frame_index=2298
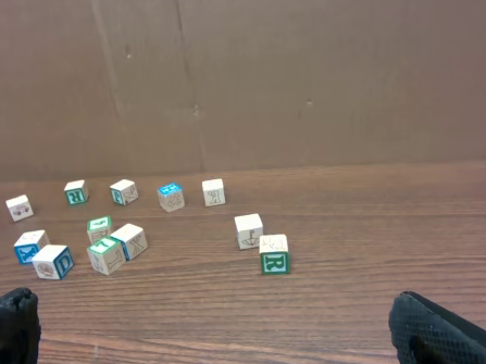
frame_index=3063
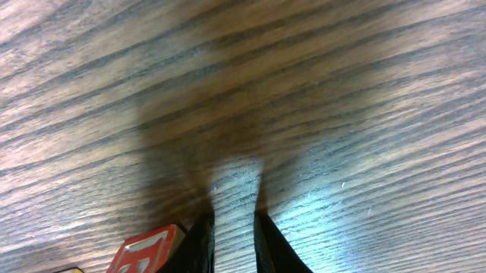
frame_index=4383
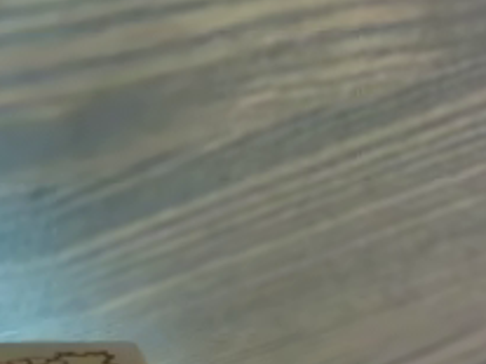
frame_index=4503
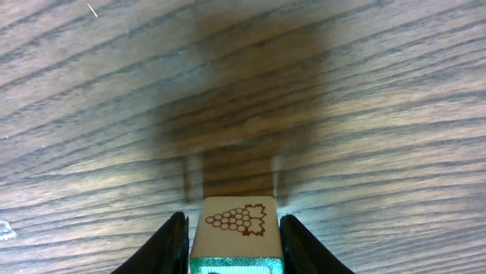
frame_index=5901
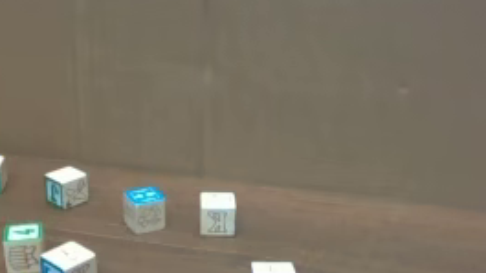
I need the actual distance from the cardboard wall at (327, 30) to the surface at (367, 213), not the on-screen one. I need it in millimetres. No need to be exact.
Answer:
approximately 180 mm
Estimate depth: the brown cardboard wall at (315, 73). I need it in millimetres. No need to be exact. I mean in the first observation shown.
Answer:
approximately 567 mm
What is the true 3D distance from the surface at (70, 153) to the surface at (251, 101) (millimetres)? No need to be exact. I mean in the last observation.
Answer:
approximately 229 mm
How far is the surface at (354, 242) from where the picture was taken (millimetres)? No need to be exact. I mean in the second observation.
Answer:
approximately 98 mm
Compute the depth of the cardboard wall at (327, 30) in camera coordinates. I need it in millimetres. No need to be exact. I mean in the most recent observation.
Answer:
approximately 589 mm
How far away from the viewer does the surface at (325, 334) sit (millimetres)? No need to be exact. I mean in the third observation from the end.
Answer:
approximately 243 mm
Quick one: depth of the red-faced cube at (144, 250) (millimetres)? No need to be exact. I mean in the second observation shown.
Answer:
approximately 92 mm
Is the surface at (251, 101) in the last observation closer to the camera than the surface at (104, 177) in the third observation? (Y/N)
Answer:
N
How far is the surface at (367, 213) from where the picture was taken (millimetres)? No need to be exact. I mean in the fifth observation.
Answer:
approximately 591 mm
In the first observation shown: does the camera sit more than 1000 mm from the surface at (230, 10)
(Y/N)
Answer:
N
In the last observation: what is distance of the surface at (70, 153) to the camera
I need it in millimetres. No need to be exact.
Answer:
approximately 691 mm
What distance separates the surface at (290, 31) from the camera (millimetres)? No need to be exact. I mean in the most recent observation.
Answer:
approximately 597 mm
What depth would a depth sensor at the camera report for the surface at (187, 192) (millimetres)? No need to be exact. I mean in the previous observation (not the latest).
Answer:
approximately 103 mm
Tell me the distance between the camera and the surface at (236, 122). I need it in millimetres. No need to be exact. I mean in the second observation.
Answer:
approximately 76 mm
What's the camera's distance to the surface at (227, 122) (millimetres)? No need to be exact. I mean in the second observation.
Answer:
approximately 76 mm
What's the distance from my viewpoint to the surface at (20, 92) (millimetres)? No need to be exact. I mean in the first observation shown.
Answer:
approximately 657 mm
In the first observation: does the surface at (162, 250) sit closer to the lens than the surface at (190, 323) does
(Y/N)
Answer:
N
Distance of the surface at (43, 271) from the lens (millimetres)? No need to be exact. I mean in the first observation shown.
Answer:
approximately 408 mm
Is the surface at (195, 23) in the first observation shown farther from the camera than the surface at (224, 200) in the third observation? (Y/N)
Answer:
Y
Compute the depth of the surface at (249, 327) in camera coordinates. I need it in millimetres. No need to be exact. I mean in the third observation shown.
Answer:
approximately 229 mm
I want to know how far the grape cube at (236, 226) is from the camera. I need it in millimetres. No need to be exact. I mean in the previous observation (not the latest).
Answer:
approximately 89 mm
